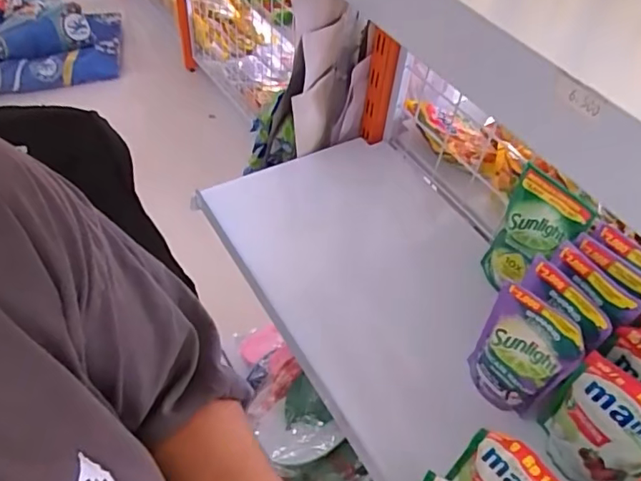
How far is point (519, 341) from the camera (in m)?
0.483
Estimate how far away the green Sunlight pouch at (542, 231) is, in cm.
58.2
